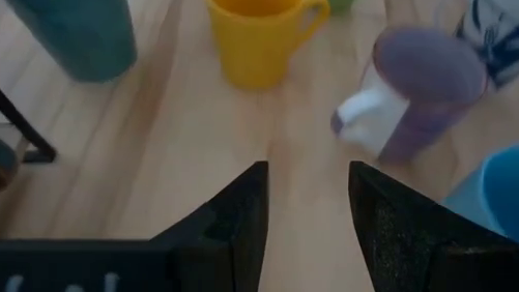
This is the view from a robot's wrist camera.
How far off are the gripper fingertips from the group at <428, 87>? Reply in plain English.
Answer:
From the end effector fingertips to the group at <428, 87> it is 9.1in.
